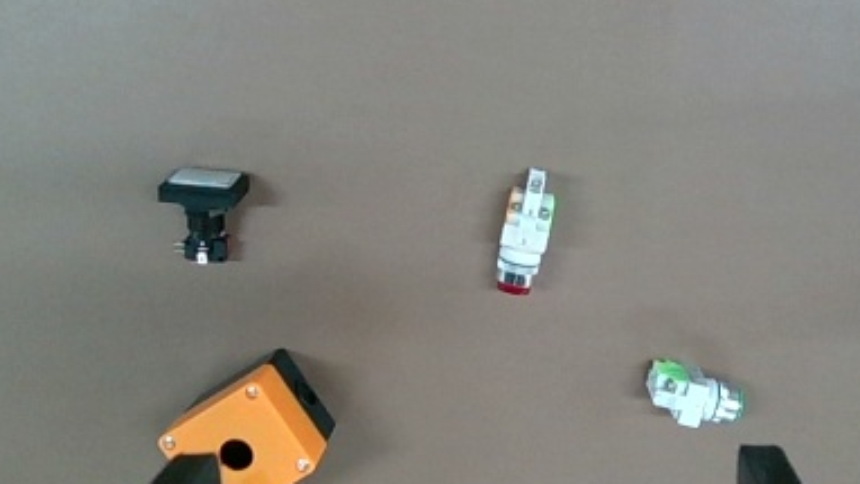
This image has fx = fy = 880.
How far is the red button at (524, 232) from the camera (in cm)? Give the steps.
Actual size ≈ 8.2 cm
Edge pixels: (510, 291), (540, 171)
Size in the image = √((540 - 510)² + (291 - 171)²) = 124 px
Distance = focal length · actual size / size in the image = 880 · 8.2 / 124 = 58.2 cm
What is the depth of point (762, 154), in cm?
59.9
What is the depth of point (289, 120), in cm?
59.2
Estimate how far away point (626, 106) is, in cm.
59.3
